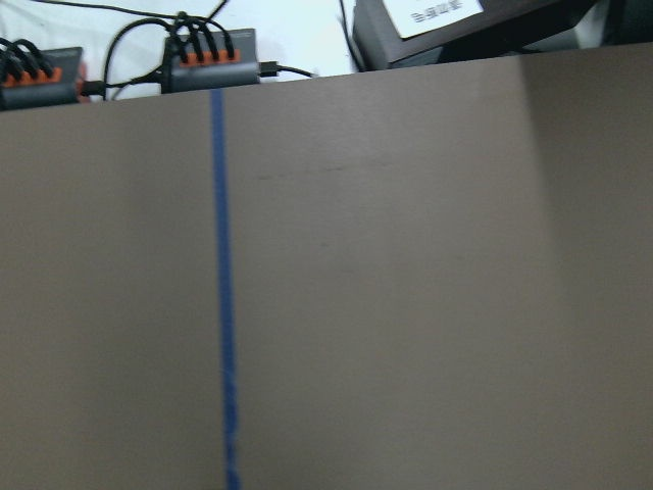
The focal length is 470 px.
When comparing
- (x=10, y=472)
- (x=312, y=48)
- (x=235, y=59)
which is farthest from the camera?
(x=312, y=48)

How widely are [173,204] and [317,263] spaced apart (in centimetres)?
11.9

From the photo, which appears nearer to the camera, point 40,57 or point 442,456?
point 442,456

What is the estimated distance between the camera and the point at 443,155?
36.9 cm

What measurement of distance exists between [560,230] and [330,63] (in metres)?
0.278

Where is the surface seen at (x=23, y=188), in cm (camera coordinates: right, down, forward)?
(-23.4, -4.2, 36.2)

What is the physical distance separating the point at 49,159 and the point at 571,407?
0.432 m

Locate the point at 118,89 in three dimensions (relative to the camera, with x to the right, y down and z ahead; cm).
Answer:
(-21.3, -15.7, 48.0)

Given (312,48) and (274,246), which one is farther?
(312,48)

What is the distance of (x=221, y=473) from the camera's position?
326 millimetres

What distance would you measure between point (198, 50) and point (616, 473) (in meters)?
0.467

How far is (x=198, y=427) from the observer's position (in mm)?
331

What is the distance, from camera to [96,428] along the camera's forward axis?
33.0cm

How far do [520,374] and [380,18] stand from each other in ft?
1.024

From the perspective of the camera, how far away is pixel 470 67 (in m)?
0.385

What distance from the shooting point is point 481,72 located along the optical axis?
38.3 centimetres

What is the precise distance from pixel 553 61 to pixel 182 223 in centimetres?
32.6

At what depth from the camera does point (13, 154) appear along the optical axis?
36.7 cm

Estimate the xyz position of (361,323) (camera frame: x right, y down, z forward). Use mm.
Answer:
(25, 58, 345)

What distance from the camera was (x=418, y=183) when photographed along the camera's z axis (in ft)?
1.198

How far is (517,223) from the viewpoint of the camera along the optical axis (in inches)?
14.16

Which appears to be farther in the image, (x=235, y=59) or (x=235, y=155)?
(x=235, y=59)

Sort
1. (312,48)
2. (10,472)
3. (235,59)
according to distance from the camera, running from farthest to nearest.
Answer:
(312,48), (235,59), (10,472)
